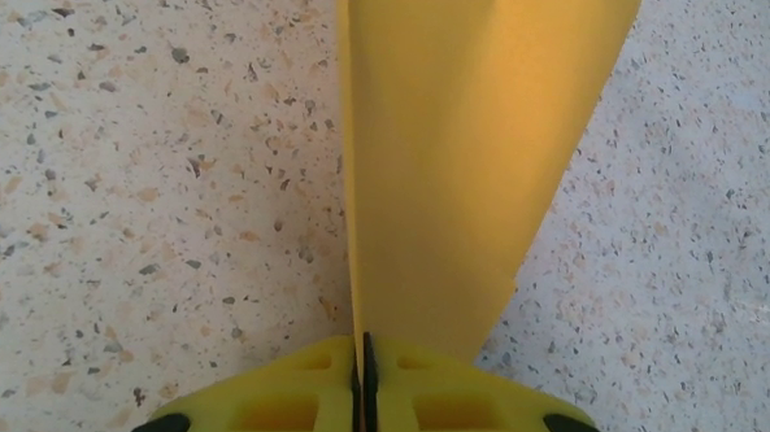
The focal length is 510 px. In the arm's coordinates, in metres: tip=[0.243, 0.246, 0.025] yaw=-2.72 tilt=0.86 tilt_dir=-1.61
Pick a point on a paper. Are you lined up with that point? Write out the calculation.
Paper: pixel (471, 104)
Where the gripper would land if lowered straight down: (327, 357)
Error right in the picture ~ 0.029 m
Error up in the picture ~ 0.057 m
Picture right, in the arm's axes = (cos(yaw), sin(yaw)) = (cos(-2.72), sin(-2.72)) = (-0.912, -0.409)
Picture up, in the arm's axes = (-sin(yaw), cos(yaw)) = (0.409, -0.912)
Move = error right * picture right + error up * picture up = 0.029 * (-0.912, -0.409) + 0.057 * (0.409, -0.912) = (-0.003, -0.064) m
Goal = tip + move = (0.243, 0.246) + (-0.003, -0.064) = (0.240, 0.182) m
Distance to move = sqrt((-0.003)**2 + (-0.064)**2) = 0.064 m
Lined up (within 0.02 m)? 0.064 >= 0.02, so no
